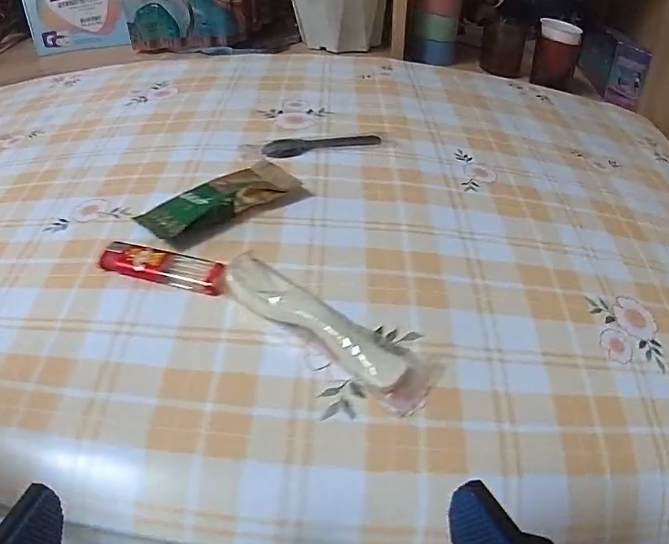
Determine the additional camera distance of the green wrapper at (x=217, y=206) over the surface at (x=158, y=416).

0.097 m

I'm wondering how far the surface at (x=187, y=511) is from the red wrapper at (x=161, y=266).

0.151 m

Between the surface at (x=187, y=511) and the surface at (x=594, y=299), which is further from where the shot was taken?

the surface at (x=594, y=299)

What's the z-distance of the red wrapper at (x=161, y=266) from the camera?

0.285 m

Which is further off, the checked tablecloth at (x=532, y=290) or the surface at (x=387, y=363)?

the checked tablecloth at (x=532, y=290)

